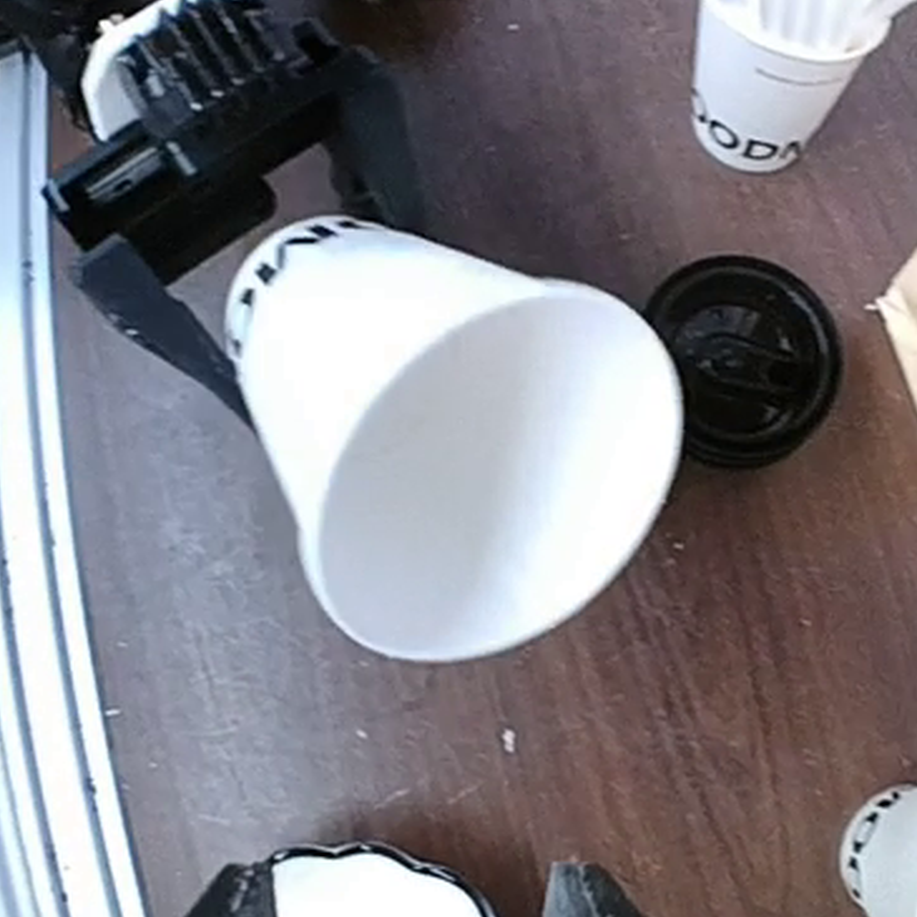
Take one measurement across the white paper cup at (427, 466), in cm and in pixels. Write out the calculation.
Physical size ~ 8.0 cm
Edge pixels: (374, 648), (487, 265)
Size in pixels = sqrt((487 - 374)**2 + (648 - 265)**2) = 399 px
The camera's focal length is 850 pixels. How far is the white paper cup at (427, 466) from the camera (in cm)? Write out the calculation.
Distance = focal length * physical size / size in pixels = 850 * 8.0 / 399 = 17.0 cm
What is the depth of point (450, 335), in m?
0.15
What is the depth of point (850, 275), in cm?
38.2
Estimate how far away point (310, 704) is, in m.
0.37
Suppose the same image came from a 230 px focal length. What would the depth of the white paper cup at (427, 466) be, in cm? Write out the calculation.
Distance = focal length * physical size / size in pixels = 230 * 8.0 / 399 = 4.6 cm
